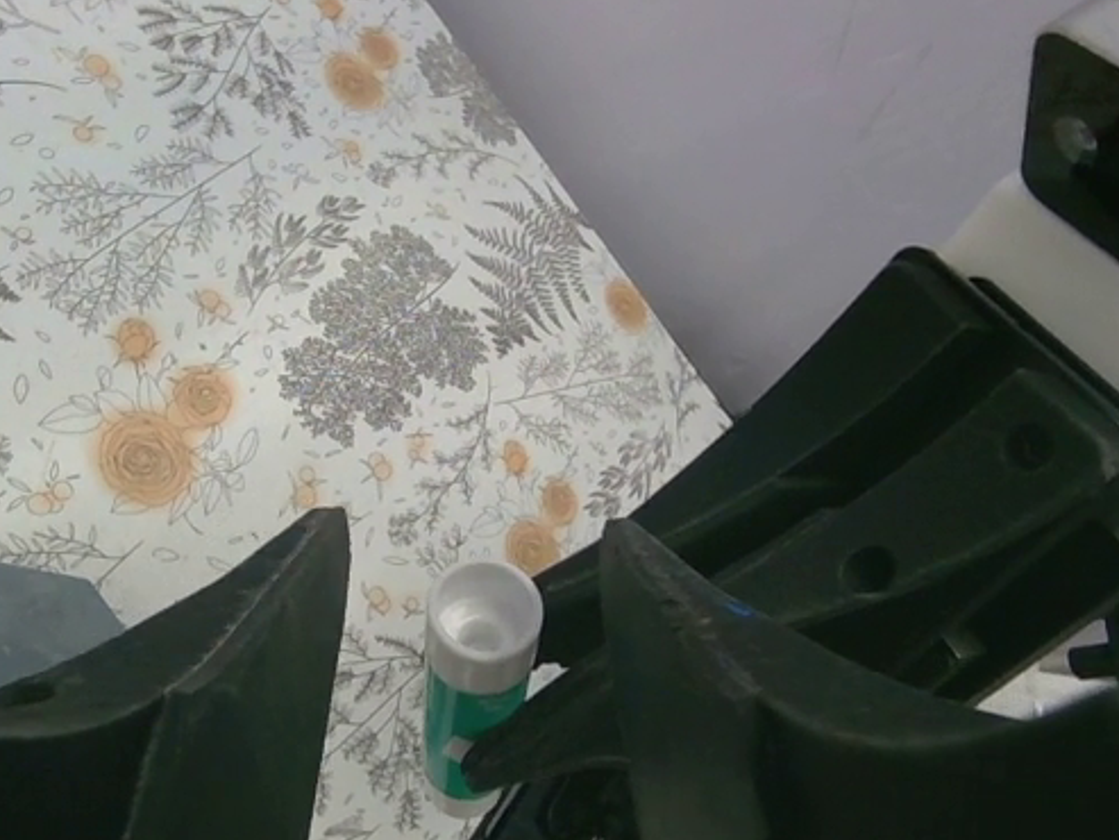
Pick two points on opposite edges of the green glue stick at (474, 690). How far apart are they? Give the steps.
Real size ≈ 1.7 cm
Opposite edges: (427, 690), (525, 690)
Apparent size = 525 − 427 = 98 px
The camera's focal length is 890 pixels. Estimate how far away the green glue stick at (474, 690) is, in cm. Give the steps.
Distance from the camera = focal length × real size / apparent size = 890 × 1.7 / 98 = 15.4 cm
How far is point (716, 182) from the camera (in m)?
0.610
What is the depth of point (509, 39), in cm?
63.3
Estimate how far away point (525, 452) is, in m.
0.530
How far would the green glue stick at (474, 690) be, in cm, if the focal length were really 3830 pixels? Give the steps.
Distance from the camera = focal length × real size / apparent size = 3830 × 1.7 / 98 = 66.4 cm
